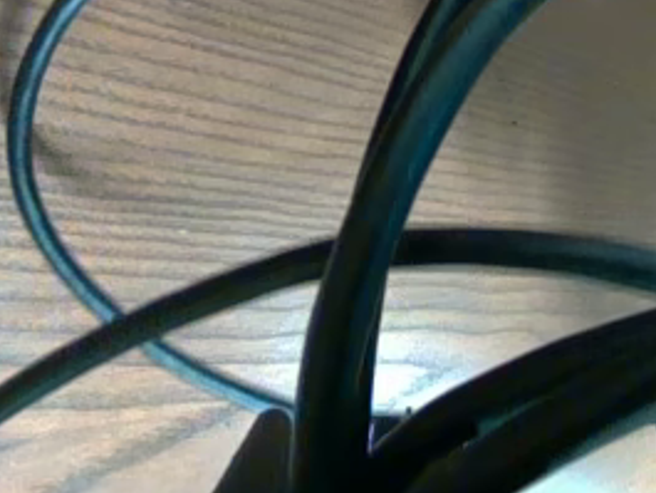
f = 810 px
### the depth at point (100, 58)?
17.3 centimeters.

### the depth at point (1, 224)?
17.5 centimeters.

### the depth at point (387, 387)?
31.5 centimeters.

### the depth at point (602, 486)?
51.4 centimeters.

### the depth at point (75, 385)?
20.9 centimeters.

### the depth at point (394, 50)?
23.6 centimeters.

### From the camera, how far is point (102, 127)?
18.1 centimeters.

